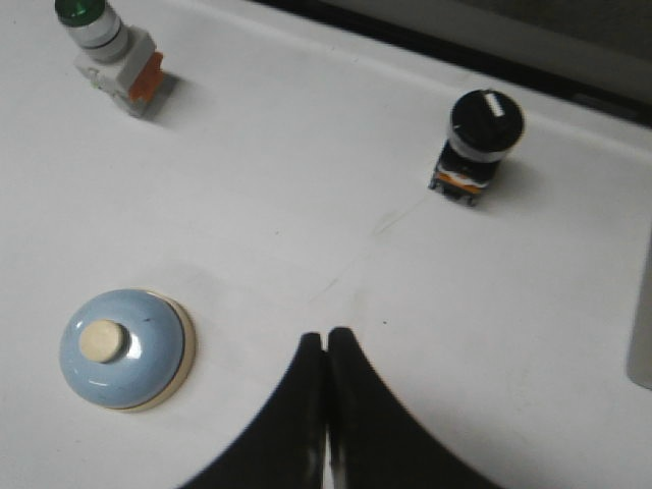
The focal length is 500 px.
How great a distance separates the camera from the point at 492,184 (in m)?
0.304

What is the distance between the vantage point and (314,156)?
0.312 meters

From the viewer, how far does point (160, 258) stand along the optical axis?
29.3cm

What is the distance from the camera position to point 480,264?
11.35 inches

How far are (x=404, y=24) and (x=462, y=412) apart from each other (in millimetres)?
239

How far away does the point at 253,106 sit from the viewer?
0.325m

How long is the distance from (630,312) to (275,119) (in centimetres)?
23.4

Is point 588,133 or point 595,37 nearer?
point 595,37

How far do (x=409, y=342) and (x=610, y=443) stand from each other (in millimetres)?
111

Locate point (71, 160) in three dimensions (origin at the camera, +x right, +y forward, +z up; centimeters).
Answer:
(-15.7, 31.6, 4.5)

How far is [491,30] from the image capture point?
0.299 m

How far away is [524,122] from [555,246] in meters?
0.085

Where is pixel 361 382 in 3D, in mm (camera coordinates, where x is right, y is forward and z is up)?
(7, 88, -26)

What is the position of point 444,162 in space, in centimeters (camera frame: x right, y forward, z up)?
(6.4, 26.6, 3.7)

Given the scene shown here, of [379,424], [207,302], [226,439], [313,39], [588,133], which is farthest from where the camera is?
[313,39]

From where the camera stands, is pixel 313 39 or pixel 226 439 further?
pixel 313 39

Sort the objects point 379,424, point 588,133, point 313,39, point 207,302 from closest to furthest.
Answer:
point 379,424
point 207,302
point 588,133
point 313,39

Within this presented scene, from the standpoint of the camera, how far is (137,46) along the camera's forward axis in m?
0.281

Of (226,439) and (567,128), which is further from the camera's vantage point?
(567,128)

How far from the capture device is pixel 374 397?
0.273ft

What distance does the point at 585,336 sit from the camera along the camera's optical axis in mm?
274

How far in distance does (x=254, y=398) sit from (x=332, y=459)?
17.7 cm

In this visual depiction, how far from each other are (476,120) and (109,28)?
0.192m
